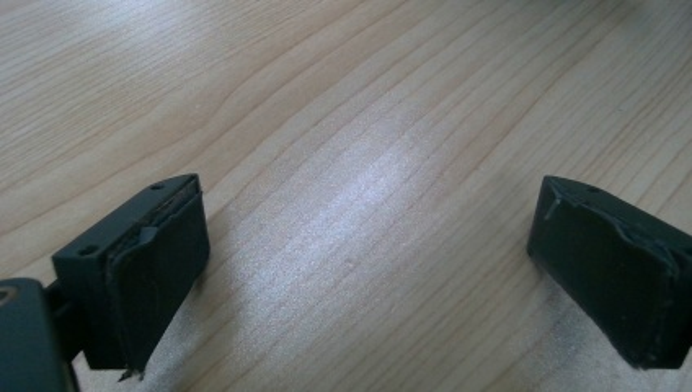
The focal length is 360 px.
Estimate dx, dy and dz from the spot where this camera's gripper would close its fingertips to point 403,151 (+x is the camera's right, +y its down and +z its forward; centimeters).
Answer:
(0.8, -1.6, 0.1)

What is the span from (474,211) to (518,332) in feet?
0.112

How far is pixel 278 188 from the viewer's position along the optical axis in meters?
0.106

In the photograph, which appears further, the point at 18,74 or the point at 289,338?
the point at 18,74

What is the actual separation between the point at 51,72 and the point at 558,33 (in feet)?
0.608

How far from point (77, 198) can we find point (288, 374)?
80mm

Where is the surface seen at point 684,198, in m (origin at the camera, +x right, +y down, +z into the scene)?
(0.104, 0.001, 0.108)

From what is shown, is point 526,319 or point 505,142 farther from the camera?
point 505,142

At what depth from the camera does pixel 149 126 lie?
0.114 m

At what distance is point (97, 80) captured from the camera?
12.1 cm

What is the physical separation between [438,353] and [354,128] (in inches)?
2.76

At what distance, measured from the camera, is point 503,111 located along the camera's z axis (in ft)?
0.392

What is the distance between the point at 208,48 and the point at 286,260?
0.084 m

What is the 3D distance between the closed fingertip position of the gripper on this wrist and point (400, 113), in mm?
31

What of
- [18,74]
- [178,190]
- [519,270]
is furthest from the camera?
[18,74]

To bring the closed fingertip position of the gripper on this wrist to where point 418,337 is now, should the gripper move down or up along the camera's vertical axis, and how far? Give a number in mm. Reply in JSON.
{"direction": "down", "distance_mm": 34}

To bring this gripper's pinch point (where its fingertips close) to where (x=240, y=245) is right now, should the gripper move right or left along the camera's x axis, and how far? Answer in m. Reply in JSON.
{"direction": "left", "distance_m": 0.039}

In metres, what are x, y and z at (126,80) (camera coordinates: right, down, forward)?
(-0.076, -0.040, 0.121)

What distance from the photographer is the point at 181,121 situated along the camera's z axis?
115mm

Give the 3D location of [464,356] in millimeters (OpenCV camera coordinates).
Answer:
(30, 41, 89)

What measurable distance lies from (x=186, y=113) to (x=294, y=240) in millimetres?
57

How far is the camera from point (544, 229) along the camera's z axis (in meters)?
0.081

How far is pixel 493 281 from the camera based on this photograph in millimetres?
97

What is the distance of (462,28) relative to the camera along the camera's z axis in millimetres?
134

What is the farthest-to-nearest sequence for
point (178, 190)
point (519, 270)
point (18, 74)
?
point (18, 74) → point (519, 270) → point (178, 190)

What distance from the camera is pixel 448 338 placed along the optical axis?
9.1 cm

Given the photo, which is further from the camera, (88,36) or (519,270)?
(88,36)
